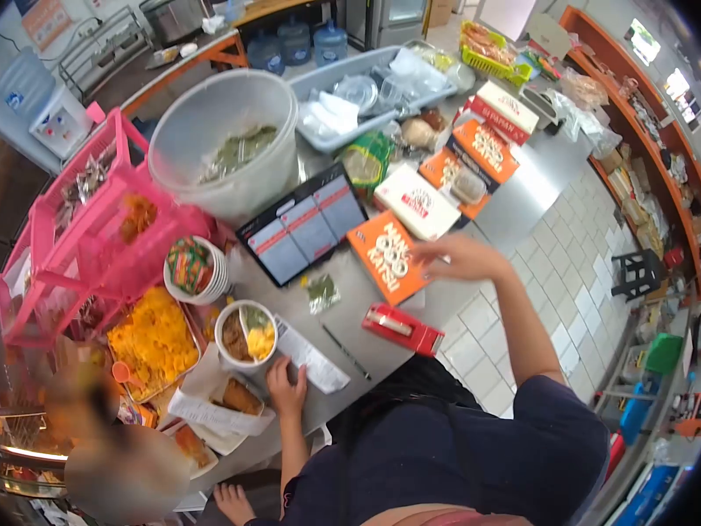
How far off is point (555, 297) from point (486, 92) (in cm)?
152.2

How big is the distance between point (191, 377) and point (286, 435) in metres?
0.22

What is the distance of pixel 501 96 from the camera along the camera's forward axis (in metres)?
0.53

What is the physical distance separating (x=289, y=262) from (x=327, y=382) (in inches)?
10.30

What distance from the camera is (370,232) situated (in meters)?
0.55

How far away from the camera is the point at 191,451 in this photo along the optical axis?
0.45 m

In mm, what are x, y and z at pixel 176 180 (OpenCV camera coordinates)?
(-384, -183, 489)

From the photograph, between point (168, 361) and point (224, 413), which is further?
point (168, 361)

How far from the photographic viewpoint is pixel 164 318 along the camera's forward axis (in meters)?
0.50

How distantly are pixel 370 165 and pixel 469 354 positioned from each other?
1240 millimetres

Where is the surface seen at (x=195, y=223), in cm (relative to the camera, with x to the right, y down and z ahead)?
(-35.2, -9.0, 53.6)

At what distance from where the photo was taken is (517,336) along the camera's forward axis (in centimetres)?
33.6

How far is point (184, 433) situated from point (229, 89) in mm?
785

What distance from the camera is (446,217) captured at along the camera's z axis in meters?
0.57

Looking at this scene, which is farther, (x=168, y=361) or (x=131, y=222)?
(x=168, y=361)

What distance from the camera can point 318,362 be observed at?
0.54 m

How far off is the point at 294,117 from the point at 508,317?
1.515 ft

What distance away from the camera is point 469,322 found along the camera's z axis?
1.41 meters

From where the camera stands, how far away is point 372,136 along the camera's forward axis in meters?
0.56

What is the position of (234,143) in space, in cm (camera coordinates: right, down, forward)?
(-28.4, -29.4, 57.2)
